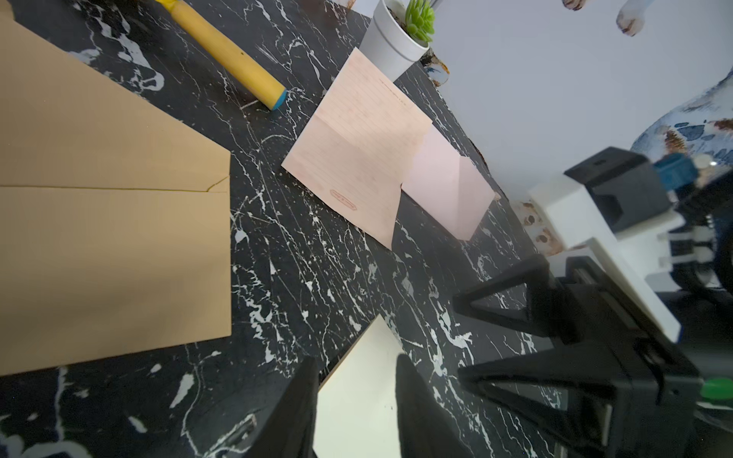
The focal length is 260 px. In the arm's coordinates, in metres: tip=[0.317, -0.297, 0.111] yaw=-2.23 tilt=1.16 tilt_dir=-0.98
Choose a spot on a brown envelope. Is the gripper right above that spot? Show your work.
Brown envelope: pixel (111, 237)
Going straight down, the gripper lands at: (266, 383)
Offset right in the picture ≈ -0.104 m
Offset up in the picture ≈ 0.064 m
Picture right, in the arm's axes = (cos(yaw), sin(yaw)) = (cos(-2.23), sin(-2.23)) = (-0.612, -0.790)
Picture up, in the arm's axes = (-sin(yaw), cos(yaw)) = (0.790, -0.612)
Move = offset right × picture right + offset up × picture up = -0.104 × (-0.612, -0.790) + 0.064 × (0.790, -0.612) = (0.114, 0.043) m
Goal = tip + move = (0.317, -0.297) + (0.114, 0.043) = (0.431, -0.254) m
Length of the move = √(0.114² + 0.043²) = 0.122 m
Lined up (within 0.02 m)? 0.122 ≥ 0.02, so no
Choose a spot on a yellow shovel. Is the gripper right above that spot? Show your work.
Yellow shovel: pixel (226, 52)
Going straight down, the gripper lands at: (266, 383)
Offset right in the picture ≈ -0.092 m
Offset up in the picture ≈ 0.228 m
Picture right, in the arm's axes = (cos(yaw), sin(yaw)) = (cos(-2.23), sin(-2.23)) = (-0.612, -0.790)
Picture up, in the arm's axes = (-sin(yaw), cos(yaw)) = (0.790, -0.612)
Move = offset right × picture right + offset up × picture up = -0.092 × (-0.612, -0.790) + 0.228 × (0.790, -0.612) = (0.236, -0.067) m
Goal = tip + move = (0.317, -0.297) + (0.236, -0.067) = (0.553, -0.364) m
Length of the move = √(0.236² + (-0.067)²) = 0.245 m
Lined up (within 0.02 m)? 0.245 ≥ 0.02, so no
